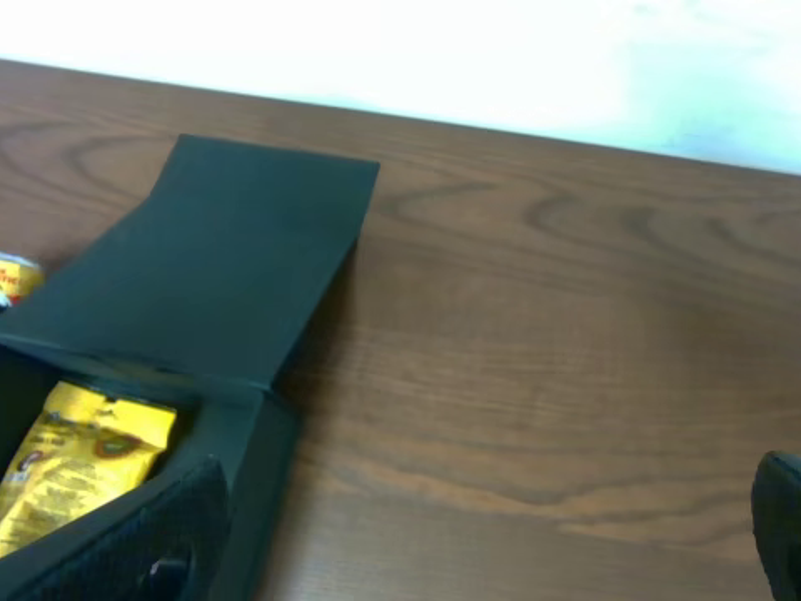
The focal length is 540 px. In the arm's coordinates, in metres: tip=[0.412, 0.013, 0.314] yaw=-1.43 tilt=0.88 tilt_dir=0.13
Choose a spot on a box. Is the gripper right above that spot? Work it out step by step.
Box: pixel (166, 319)
Where the gripper would land: (479, 544)
Gap right in the picture ≈ -0.224 m
Gap up in the picture ≈ 0.143 m
Picture right, in the arm's axes = (cos(yaw), sin(yaw)) = (cos(-1.43), sin(-1.43)) = (0.140, -0.990)
Picture up, in the arm's axes = (-sin(yaw), cos(yaw)) = (0.990, 0.140)
Move = gap right × picture right + gap up × picture up = -0.224 × (0.140, -0.990) + 0.143 × (0.990, 0.140) = (0.110, 0.242) m
Target = tip + move = (0.412, 0.013) + (0.110, 0.242) = (0.522, 0.255) m
Distance to move = √(0.110² + 0.242²) = 0.266 m
Lined up (within 0.02 m)? 0.266 ≥ 0.02, so no
